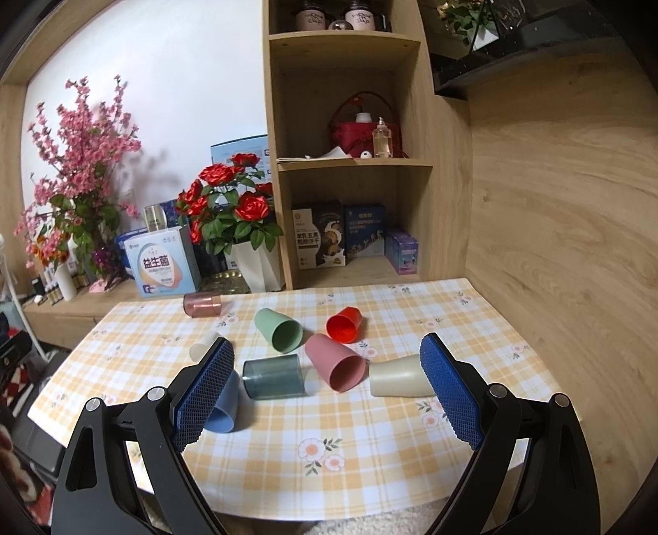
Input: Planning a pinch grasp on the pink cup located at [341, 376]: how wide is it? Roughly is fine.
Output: 6 centimeters
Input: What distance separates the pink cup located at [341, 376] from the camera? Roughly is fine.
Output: 41 centimeters
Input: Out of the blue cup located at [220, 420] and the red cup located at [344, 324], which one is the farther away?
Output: The red cup
